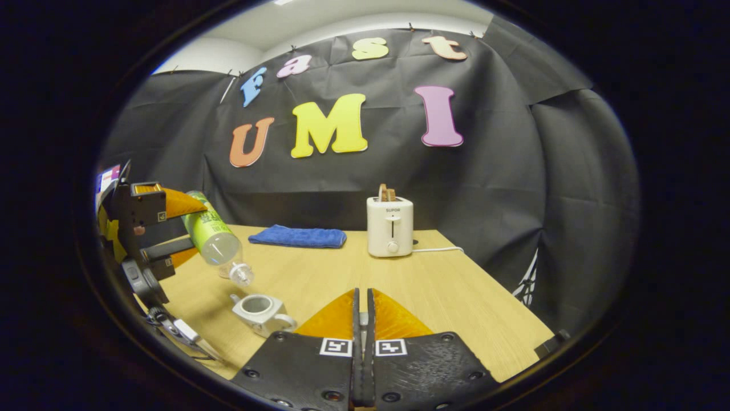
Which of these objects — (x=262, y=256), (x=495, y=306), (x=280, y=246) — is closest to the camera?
(x=495, y=306)

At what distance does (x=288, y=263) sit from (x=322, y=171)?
1.448ft

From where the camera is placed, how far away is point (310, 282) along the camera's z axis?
0.338 m

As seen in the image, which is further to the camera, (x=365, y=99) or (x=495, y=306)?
(x=365, y=99)

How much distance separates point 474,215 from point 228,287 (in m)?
0.804

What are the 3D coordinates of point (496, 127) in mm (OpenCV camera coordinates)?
(513, -370, 512)

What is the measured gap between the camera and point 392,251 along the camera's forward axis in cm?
46.4

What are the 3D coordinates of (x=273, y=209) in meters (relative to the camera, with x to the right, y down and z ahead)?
(-0.428, -0.004, 0.757)

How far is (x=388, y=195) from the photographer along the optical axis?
546 mm

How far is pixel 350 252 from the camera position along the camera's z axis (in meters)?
0.522

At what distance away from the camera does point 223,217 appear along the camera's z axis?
0.831 metres

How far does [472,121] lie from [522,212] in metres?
0.443

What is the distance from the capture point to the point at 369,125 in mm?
646

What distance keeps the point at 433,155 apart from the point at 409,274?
1.574 feet

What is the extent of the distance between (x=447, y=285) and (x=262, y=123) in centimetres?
107.0

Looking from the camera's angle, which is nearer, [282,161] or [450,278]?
[450,278]

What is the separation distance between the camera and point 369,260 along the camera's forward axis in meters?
0.463

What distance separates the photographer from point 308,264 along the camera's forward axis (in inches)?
16.99

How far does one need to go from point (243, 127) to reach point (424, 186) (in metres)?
1.016

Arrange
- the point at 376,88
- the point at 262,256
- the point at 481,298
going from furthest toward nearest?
1. the point at 376,88
2. the point at 262,256
3. the point at 481,298

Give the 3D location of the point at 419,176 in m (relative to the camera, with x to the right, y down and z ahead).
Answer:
(0.196, -0.143, 0.646)

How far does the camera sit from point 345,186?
0.700m
